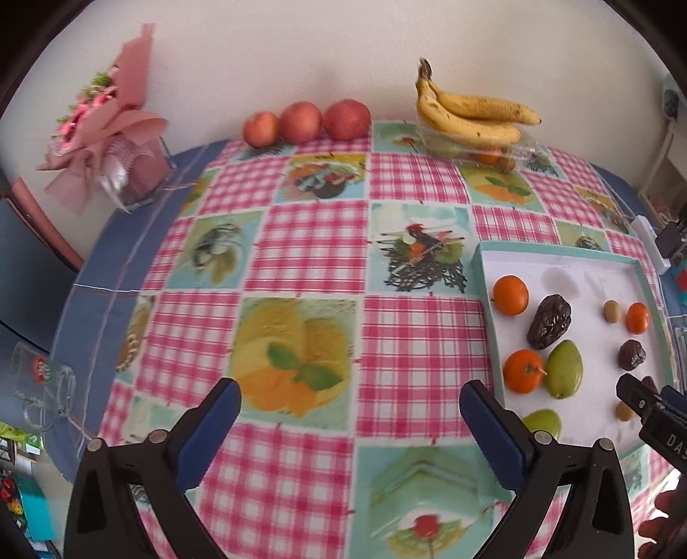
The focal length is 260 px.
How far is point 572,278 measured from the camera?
22.2 cm

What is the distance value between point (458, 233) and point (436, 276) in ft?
0.217

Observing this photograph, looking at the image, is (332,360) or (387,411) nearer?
(387,411)

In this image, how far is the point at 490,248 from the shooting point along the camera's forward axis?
8.95 inches

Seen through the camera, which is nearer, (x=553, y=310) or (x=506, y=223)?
(x=553, y=310)

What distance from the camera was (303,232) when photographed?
28.3 cm

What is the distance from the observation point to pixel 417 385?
198mm

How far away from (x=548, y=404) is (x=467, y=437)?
85mm

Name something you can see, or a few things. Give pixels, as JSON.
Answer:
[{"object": "glass mug", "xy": [40, 386]}, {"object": "pink bouquet", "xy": [106, 129]}]

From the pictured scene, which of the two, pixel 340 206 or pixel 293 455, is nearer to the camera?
pixel 293 455

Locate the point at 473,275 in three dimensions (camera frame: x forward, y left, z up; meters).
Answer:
(0.240, -0.125, 0.027)

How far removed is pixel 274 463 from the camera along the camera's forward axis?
17.6 cm

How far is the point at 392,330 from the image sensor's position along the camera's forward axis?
8.75 inches

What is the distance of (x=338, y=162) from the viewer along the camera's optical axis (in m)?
0.338

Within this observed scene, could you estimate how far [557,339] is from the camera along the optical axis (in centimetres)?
18.3

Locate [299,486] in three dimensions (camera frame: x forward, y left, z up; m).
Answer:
(0.166, 0.037, -0.141)

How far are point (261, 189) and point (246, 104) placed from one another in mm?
260

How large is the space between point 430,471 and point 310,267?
215 millimetres
